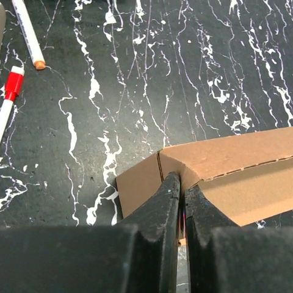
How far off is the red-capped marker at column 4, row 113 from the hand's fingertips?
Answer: Estimated at 25.1 centimetres.
